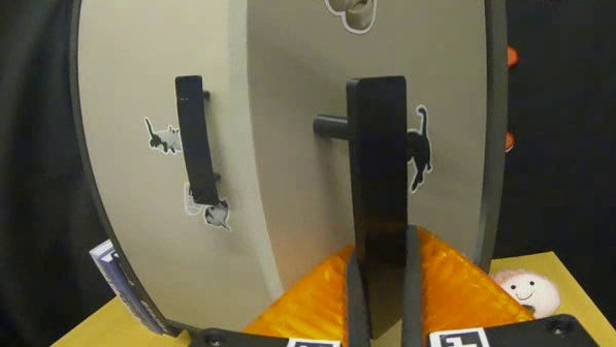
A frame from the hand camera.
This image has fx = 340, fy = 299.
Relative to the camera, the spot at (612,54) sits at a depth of 17.3 cm.
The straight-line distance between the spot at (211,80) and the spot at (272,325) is 14.4 cm.
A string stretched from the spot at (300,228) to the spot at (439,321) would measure 5.7 cm.
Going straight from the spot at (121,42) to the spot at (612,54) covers 39.2 cm.
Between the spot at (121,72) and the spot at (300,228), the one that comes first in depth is the spot at (300,228).
